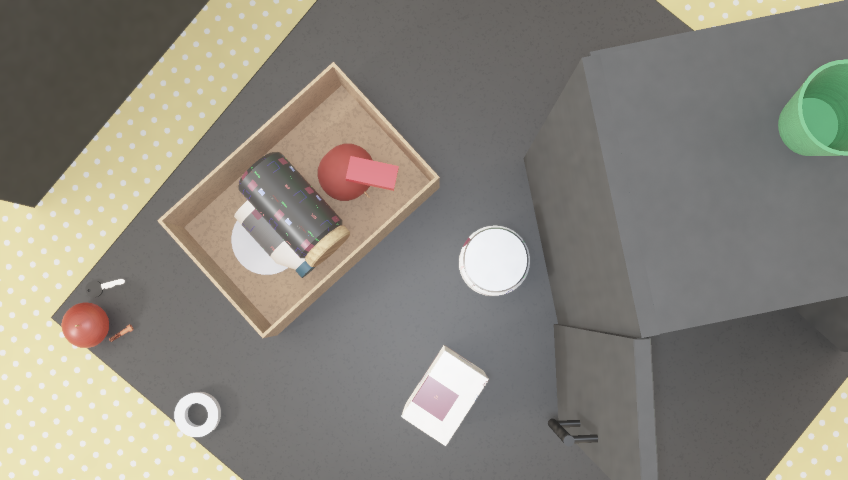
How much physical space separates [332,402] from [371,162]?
1.099ft

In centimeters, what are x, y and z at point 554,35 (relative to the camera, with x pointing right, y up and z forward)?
(18.0, 28.3, 147.2)

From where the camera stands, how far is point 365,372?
1.448m

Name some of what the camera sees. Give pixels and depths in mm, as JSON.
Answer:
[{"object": "jar", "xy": [494, 261], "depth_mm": 1345}, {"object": "key", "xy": [99, 287], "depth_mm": 1456}]

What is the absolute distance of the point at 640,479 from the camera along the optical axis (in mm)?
845

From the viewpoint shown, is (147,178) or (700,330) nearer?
(700,330)

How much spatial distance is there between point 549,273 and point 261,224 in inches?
15.31

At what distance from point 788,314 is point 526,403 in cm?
37.6

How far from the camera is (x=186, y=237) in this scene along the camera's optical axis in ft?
4.626

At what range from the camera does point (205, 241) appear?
1459 mm

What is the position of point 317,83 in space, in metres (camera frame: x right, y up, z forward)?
(-0.136, 0.200, 1.363)

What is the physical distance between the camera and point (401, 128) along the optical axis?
1467mm

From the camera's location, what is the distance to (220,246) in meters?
1.458

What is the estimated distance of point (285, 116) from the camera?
1.379m

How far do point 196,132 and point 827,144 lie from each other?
1486mm

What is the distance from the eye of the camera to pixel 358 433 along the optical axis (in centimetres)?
144.3

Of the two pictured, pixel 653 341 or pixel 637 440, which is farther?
pixel 653 341

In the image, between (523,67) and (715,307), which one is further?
(523,67)
